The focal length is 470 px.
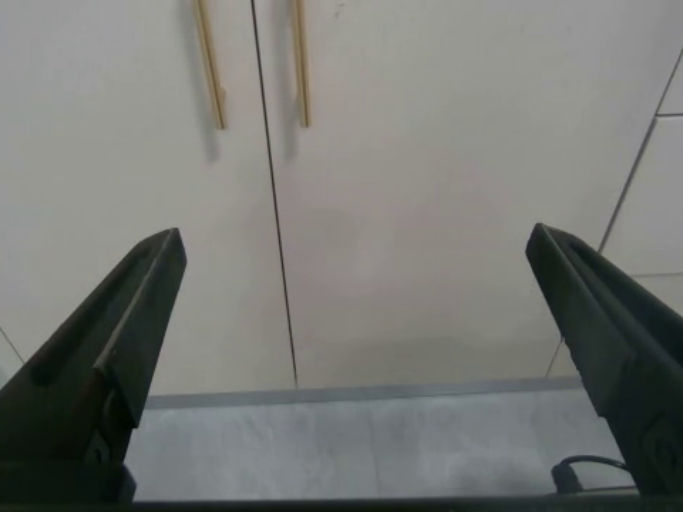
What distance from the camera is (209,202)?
51.0cm

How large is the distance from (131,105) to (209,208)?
0.425 ft

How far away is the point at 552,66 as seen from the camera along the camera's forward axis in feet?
1.45

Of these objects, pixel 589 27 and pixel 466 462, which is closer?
pixel 589 27

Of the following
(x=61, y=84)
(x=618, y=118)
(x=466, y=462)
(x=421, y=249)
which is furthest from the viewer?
(x=466, y=462)

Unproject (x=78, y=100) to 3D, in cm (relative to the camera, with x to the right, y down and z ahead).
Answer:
(-25.0, -14.8, 43.3)

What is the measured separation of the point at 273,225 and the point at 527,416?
1.846 feet

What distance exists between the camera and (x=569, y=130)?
48.4 cm

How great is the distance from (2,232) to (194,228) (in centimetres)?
22.2

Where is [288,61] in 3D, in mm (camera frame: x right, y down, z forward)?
(-50, -176, 422)

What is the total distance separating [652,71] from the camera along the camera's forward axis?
0.45 metres

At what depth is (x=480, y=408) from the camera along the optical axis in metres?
0.81

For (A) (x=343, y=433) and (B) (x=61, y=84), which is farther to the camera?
(A) (x=343, y=433)

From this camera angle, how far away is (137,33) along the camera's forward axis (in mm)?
400

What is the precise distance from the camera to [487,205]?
1.754ft

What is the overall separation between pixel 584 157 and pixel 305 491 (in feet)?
1.95

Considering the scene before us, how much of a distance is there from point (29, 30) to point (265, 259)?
0.32 meters

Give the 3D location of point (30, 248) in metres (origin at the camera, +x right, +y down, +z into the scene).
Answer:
(-0.368, -0.009, 0.534)

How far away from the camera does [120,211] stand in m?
0.51

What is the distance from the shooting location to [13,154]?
46.2 centimetres

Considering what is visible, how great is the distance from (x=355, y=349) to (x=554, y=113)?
15.49 inches

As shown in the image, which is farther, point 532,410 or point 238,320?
point 532,410

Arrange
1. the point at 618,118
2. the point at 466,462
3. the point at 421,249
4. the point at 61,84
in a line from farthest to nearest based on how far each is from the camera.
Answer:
the point at 466,462 > the point at 421,249 > the point at 618,118 > the point at 61,84
